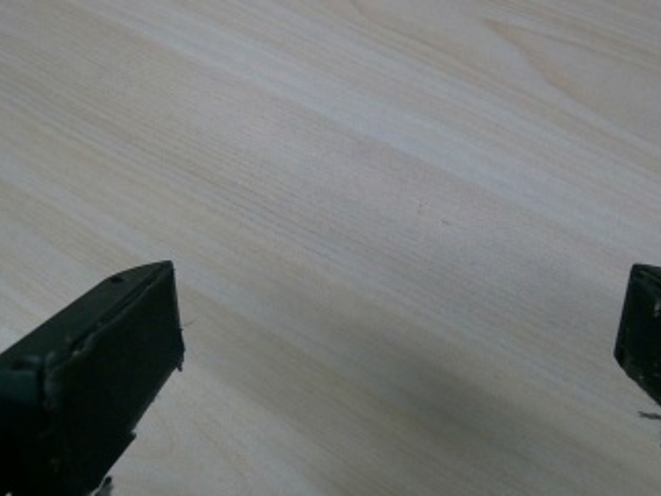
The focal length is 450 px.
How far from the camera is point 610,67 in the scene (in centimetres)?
16.8

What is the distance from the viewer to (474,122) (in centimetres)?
16.8

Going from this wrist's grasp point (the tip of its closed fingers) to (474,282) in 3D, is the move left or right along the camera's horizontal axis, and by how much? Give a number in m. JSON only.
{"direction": "right", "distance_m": 0.034}

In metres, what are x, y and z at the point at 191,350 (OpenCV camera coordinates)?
(-0.047, 0.035, 0.155)

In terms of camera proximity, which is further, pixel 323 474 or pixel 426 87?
pixel 426 87

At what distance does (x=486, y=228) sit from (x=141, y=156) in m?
0.134

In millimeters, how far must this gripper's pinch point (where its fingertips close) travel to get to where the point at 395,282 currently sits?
43

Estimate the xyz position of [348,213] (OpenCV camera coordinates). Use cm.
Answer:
(0.7, -1.2, 16.3)

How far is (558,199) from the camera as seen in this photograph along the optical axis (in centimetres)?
15.5

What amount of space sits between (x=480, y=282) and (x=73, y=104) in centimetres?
17.7

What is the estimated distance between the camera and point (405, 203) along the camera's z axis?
0.161 meters

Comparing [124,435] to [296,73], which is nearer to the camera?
[124,435]

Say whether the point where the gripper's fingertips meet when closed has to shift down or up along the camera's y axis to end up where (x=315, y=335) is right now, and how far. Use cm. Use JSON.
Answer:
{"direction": "down", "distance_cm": 2.3}

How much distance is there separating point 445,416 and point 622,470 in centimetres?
5.5

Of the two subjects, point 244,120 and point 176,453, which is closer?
point 176,453

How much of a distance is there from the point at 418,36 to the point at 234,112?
81 millimetres

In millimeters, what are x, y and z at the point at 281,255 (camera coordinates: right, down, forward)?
(-17, 3, 161)

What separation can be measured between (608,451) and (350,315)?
0.090 meters

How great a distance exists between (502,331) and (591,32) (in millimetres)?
128

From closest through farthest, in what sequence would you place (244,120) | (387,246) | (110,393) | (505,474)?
1. (110,393)
2. (505,474)
3. (387,246)
4. (244,120)

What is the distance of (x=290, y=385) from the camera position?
0.148 metres

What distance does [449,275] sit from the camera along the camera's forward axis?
0.152 meters

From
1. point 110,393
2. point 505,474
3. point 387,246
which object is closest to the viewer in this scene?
point 110,393

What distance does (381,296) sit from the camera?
0.501 ft

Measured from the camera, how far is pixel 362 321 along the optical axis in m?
0.151

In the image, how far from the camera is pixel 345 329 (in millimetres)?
151

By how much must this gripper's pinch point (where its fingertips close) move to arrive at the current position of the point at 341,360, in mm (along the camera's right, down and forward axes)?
(-12, 31, 36)
